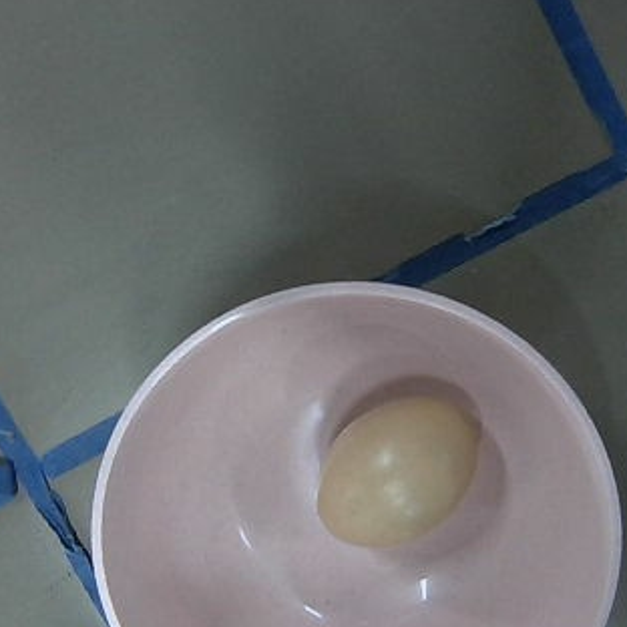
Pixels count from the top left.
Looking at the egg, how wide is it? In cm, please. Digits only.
4.7
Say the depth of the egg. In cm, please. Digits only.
28.9
